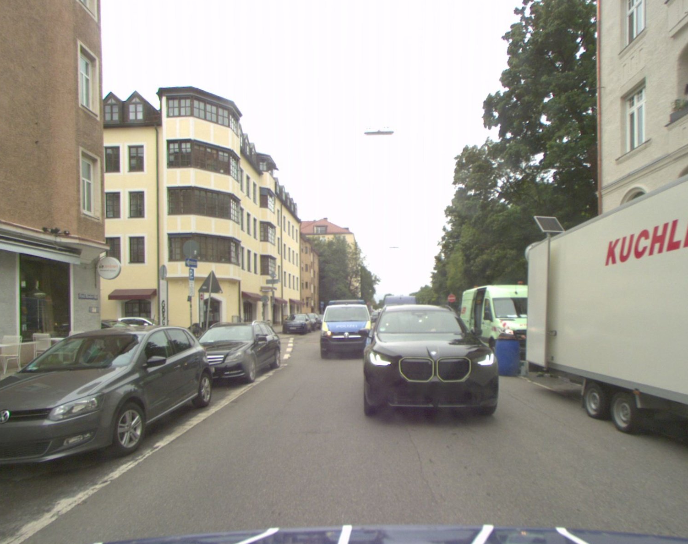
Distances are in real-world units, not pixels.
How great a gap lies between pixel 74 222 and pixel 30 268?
2.99 meters

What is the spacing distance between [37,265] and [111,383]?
1076 centimetres

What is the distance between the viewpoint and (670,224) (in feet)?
14.5

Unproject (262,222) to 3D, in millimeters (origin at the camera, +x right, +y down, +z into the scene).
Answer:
(-7672, -4444, 40217)

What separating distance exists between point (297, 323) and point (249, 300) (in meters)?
6.57

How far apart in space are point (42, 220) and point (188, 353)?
892 centimetres

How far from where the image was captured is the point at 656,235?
4635 millimetres

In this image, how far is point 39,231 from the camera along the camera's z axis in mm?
12326

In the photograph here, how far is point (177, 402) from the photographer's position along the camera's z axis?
19.2 feet

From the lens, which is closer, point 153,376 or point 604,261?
point 153,376

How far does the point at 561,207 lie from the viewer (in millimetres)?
28663

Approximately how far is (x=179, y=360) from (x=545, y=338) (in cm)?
607

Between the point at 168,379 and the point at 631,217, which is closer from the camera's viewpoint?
the point at 631,217

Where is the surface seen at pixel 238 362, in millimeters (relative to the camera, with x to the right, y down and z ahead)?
(-2357, 2047, 9149)

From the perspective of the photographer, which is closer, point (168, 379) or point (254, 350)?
point (168, 379)

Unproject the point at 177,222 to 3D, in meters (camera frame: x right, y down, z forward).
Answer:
(-11.37, -3.18, 29.01)

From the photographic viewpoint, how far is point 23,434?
3800mm

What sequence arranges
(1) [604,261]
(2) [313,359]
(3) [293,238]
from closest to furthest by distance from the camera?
(1) [604,261], (2) [313,359], (3) [293,238]

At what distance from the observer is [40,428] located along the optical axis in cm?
385

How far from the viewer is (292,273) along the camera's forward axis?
5439cm

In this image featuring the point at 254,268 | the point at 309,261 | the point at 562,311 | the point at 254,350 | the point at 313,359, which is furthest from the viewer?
the point at 309,261

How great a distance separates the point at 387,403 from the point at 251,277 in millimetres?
31957

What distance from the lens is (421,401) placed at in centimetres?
535
